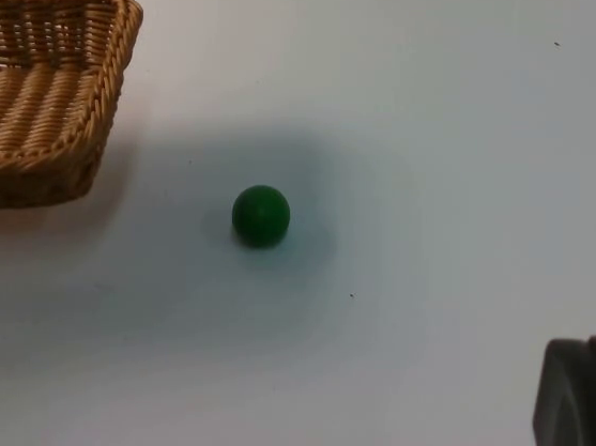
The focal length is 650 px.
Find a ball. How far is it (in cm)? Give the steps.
Position in the image: (260, 216)
Endpoints: (261, 185), (261, 248)
Span in pixels = 248 - 185 = 63 px
True span ≈ 4.7 cm
Depth = focal length · true span / span in pixels = 650 · 4.7 / 63 = 48.5 cm
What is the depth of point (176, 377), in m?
0.426
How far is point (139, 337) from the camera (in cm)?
44.6
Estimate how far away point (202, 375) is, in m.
0.426
